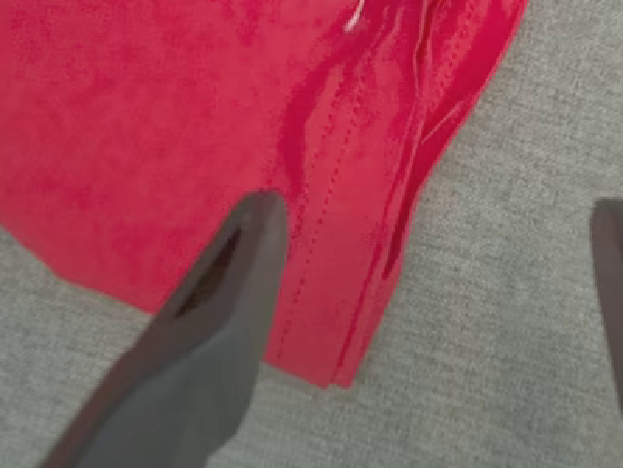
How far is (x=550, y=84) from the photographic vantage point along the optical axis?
0.17 m

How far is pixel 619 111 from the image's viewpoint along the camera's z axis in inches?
6.56

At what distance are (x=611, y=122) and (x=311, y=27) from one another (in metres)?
0.07

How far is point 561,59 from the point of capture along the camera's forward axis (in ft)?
0.55

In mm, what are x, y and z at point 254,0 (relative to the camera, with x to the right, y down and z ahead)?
(-13, -54, 174)

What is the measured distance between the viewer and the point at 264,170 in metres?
0.17

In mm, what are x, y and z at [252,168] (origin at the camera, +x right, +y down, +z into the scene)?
(-13, -15, 176)

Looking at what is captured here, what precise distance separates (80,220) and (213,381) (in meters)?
0.11

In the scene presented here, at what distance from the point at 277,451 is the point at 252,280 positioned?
0.333 ft

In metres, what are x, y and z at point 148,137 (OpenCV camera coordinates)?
(-0.037, -0.022, 0.179)

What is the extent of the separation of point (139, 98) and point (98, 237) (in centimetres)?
3.3

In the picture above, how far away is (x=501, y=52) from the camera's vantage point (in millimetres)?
166

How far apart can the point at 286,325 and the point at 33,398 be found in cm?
6.4

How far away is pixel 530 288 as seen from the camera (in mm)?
172

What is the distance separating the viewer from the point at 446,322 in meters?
0.18

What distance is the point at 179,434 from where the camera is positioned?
7.9cm

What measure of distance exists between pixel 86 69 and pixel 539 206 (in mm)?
109

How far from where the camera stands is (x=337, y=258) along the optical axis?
175 millimetres
